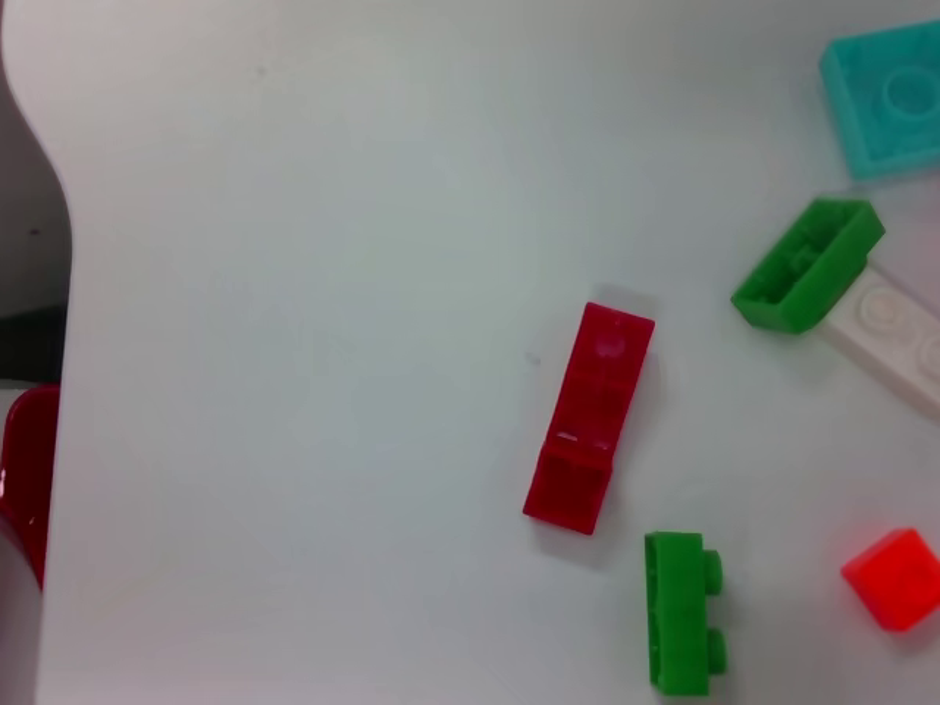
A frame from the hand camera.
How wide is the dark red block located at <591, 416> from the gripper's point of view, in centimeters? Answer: around 1.5 centimeters
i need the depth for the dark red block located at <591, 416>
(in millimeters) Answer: around 194 millimeters
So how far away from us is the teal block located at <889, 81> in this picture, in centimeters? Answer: around 20.5 centimeters
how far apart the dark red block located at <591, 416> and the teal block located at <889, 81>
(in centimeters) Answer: around 10.3 centimeters
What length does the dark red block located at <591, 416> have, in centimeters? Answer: around 4.9 centimeters
